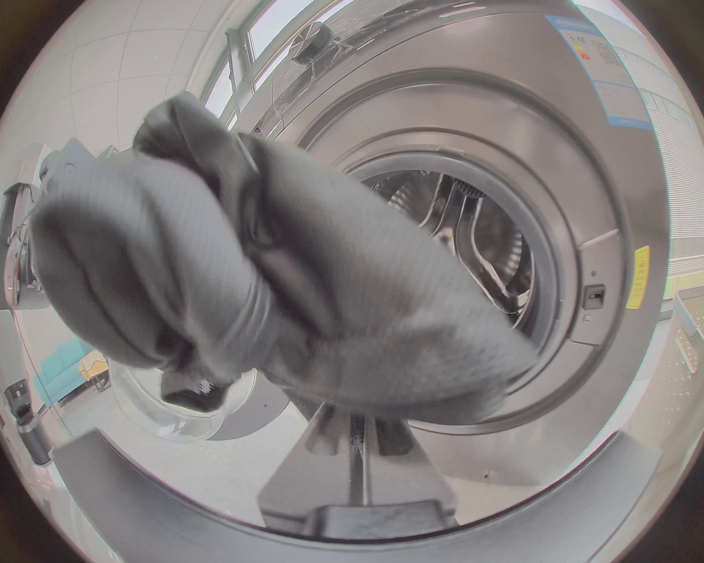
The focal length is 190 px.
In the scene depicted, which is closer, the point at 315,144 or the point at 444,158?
the point at 444,158

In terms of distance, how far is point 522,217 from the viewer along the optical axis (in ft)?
0.365

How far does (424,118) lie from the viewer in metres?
0.125

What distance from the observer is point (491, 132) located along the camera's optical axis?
0.102m

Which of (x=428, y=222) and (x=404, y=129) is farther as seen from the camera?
(x=428, y=222)

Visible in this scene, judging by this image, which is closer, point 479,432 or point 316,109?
point 316,109

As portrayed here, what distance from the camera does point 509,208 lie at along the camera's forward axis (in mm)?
115

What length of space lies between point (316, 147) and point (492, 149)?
0.606ft

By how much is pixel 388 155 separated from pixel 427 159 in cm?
3.7

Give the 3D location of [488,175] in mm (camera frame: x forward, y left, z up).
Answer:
(115, -103, 81)

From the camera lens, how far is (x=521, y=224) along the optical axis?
0.373 feet

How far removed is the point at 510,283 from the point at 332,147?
1.482 ft

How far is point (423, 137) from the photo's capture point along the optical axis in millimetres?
134

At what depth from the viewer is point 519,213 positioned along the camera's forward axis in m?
0.112

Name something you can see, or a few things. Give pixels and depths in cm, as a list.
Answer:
- steel drum [454, 235]: 38.6 cm

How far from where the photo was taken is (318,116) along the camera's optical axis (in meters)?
0.166

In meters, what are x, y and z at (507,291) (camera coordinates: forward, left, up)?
(0.367, -0.356, -0.024)

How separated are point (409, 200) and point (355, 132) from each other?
0.305 metres
